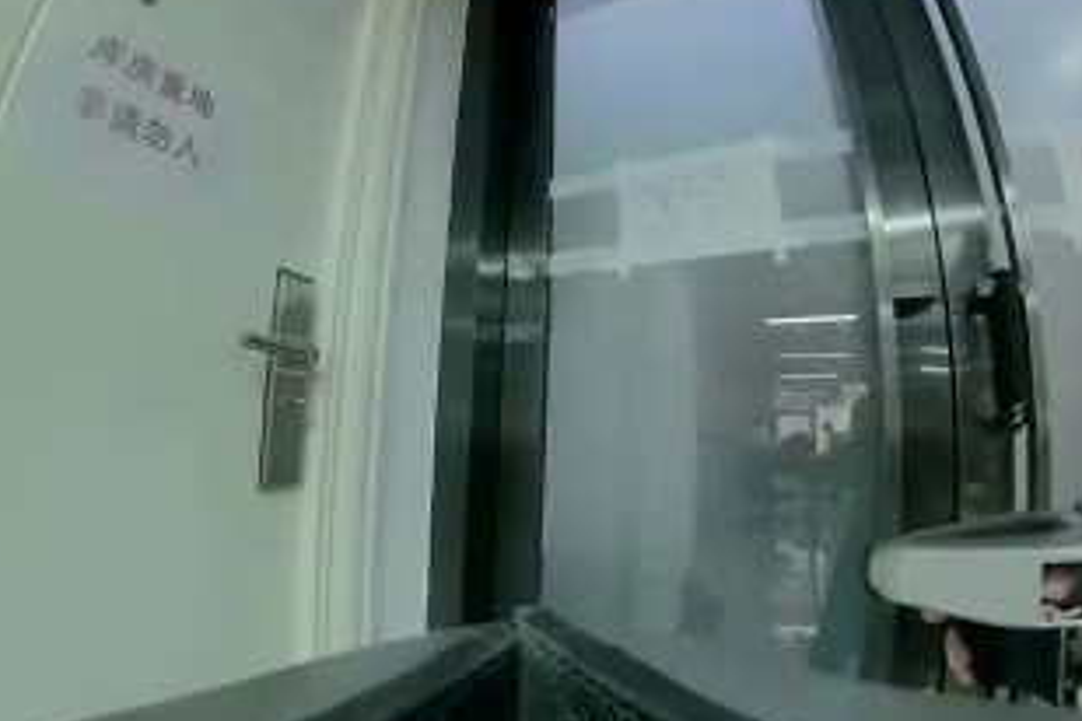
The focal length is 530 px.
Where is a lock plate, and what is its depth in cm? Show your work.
Position in the image: (281, 376)
Edges: (276, 274), (287, 488)
Size in the image = √((287 - 276)² + (488 - 274)²) = 214 px
Real size ≈ 33.0 cm
Depth = focal length · real size / size in the image = 530 · 33.0 / 214 = 81.7 cm
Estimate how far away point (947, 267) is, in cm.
76.7
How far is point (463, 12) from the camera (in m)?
1.19
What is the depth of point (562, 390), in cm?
108.6
